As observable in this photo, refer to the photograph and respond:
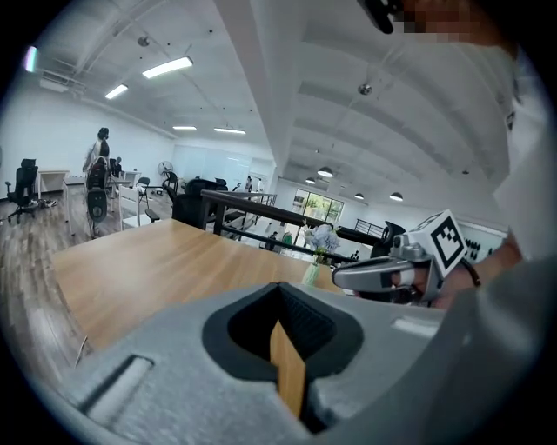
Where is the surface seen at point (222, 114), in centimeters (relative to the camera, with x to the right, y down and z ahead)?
(-204.3, -389.5, 384.2)

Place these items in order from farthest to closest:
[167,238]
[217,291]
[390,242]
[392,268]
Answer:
[390,242], [167,238], [217,291], [392,268]

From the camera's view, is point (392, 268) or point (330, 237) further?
point (330, 237)

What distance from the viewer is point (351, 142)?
3918 mm

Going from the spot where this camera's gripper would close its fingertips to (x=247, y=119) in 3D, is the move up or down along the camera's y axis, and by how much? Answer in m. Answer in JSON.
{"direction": "up", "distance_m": 3.744}

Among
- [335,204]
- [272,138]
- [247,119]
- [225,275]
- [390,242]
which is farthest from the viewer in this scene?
[335,204]

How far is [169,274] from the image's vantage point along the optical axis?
0.381m

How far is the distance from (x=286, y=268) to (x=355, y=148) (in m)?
5.412

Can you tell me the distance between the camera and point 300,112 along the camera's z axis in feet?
10.676

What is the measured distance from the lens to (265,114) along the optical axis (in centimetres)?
159.8

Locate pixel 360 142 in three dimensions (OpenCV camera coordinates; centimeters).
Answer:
(286.2, -270.7, 372.2)

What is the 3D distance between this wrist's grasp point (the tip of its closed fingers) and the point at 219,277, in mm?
465

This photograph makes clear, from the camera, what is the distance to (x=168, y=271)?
390 mm

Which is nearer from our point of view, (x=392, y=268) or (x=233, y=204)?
(x=392, y=268)

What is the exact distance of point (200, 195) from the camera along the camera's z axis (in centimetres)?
96.4

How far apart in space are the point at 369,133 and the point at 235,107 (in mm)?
4329

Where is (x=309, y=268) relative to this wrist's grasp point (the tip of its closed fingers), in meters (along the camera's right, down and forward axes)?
(0.124, 0.154, 0.416)

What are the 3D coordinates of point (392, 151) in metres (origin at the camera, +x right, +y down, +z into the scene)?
(3.997, -2.406, 3.438)

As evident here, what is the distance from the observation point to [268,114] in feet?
5.280

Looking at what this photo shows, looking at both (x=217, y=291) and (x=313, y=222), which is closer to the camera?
(x=217, y=291)

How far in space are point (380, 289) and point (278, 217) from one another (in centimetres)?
77.6

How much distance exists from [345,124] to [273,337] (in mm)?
4764

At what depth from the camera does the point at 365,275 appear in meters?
0.140

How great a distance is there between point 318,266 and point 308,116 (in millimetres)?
4439

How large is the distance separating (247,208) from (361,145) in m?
5.083

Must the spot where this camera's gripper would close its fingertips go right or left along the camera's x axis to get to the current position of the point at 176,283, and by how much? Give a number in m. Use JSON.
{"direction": "left", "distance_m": 0.356}

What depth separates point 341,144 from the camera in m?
4.266
